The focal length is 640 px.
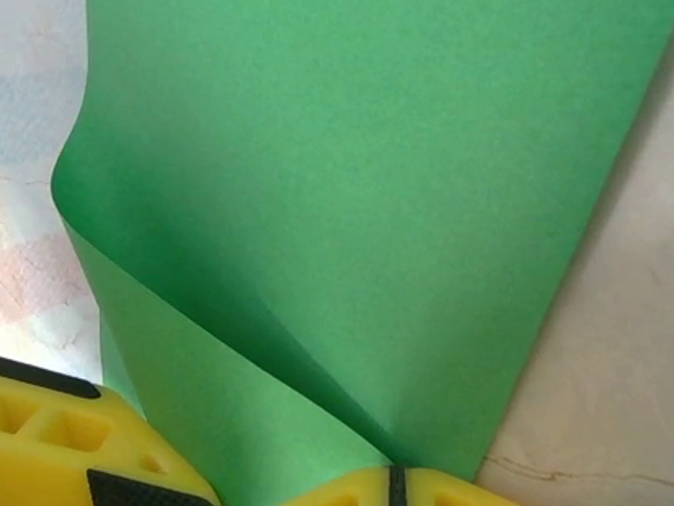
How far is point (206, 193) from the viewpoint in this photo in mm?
106

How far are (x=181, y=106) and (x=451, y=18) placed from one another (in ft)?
0.175

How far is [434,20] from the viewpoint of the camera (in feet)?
0.218

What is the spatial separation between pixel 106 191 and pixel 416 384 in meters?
0.079

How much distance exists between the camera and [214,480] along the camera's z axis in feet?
0.382

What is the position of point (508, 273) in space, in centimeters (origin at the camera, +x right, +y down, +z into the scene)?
(1.9, 0.2, 7.0)

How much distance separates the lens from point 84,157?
13.2cm

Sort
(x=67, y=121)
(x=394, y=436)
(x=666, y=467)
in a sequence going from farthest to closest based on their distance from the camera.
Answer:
(x=67, y=121), (x=394, y=436), (x=666, y=467)

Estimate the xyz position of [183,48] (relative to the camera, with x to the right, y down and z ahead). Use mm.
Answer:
(-23, -31, 99)

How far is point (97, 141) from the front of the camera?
127 mm

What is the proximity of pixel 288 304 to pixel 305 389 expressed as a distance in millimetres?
14

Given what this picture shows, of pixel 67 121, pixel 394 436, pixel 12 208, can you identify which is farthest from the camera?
pixel 12 208

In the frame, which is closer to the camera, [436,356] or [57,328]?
[436,356]

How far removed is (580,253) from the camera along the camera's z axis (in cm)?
6.4

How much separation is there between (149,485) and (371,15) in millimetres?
80

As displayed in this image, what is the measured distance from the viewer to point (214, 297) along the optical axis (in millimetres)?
115

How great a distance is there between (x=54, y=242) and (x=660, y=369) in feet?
0.476

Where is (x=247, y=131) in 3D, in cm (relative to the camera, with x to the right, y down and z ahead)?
(-1.3, -1.8, 9.4)

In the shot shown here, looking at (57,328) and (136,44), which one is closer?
(136,44)

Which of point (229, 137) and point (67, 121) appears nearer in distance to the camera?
point (229, 137)

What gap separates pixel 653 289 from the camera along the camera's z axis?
59 mm

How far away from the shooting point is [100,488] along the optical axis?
105mm

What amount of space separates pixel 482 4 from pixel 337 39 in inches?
0.82
